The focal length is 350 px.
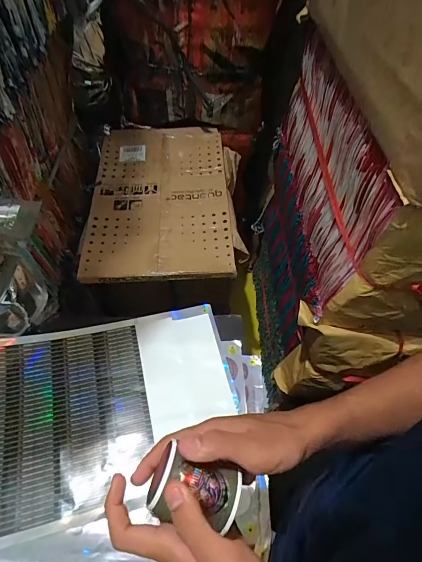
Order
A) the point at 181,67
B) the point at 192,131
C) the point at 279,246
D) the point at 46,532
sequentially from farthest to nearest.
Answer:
the point at 279,246 → the point at 192,131 → the point at 181,67 → the point at 46,532

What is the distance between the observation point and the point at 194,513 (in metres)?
0.24

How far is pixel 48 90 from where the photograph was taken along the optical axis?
729mm

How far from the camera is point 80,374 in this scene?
649 millimetres

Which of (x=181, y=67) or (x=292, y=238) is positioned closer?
(x=181, y=67)

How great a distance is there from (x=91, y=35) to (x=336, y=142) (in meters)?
0.71

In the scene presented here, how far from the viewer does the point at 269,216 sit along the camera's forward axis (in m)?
1.35

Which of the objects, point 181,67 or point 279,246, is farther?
point 279,246

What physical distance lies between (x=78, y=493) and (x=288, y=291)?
0.74m

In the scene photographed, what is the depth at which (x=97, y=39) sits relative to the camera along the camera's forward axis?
94.1cm

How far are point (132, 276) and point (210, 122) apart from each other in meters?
0.57

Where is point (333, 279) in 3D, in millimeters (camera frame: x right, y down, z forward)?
(247, -3, 709)

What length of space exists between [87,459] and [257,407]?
29.5 centimetres

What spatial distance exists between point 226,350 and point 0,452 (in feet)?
1.36

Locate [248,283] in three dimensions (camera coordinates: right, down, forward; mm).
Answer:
(181, 13, 1687)

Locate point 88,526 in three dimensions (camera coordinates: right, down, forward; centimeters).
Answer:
(-17.9, 36.0, 51.6)

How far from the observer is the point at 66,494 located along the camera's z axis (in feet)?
1.77

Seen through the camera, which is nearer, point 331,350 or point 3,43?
point 3,43

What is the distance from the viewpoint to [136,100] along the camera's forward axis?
100.0cm

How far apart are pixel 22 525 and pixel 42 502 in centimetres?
3.5

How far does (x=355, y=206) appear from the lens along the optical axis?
626mm

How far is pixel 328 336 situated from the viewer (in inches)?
29.28

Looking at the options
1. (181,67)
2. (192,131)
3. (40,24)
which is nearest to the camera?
(40,24)
